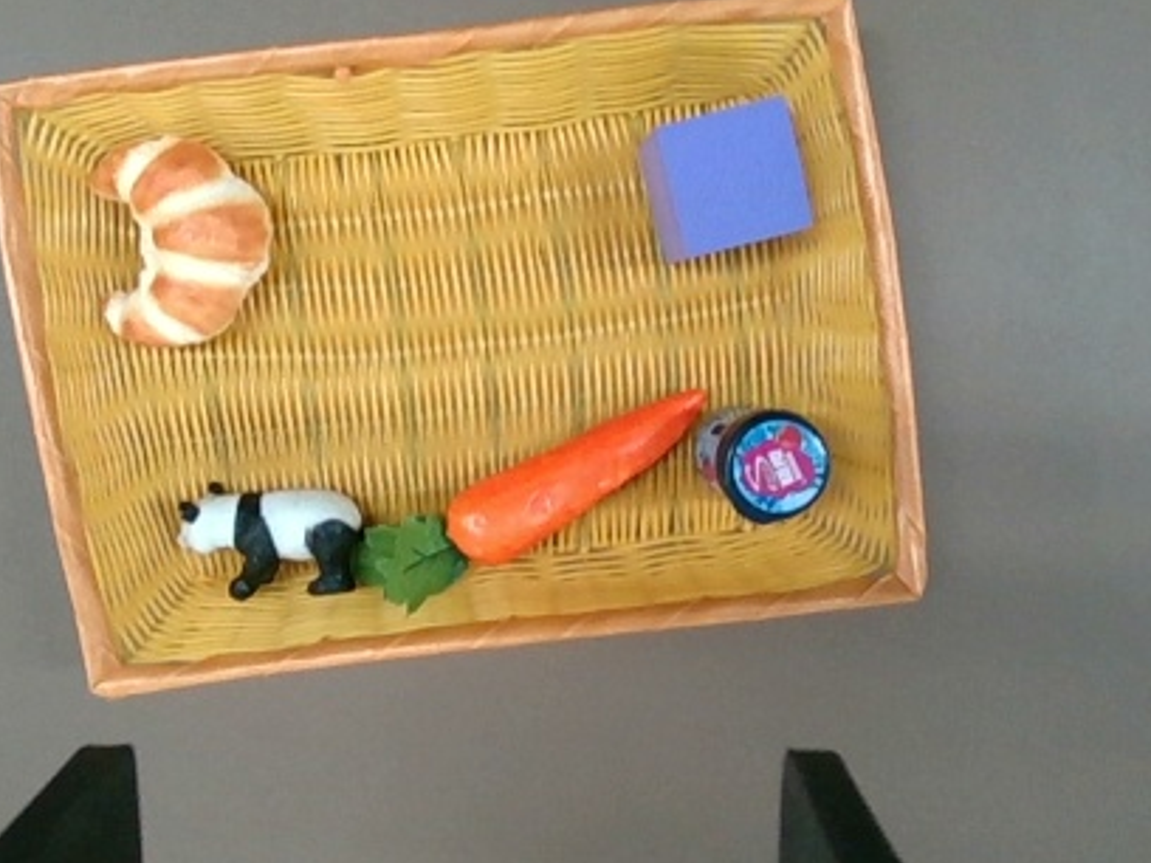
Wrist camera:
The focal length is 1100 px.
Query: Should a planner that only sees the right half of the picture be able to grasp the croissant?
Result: no
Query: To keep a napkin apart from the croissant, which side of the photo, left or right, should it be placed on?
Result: right
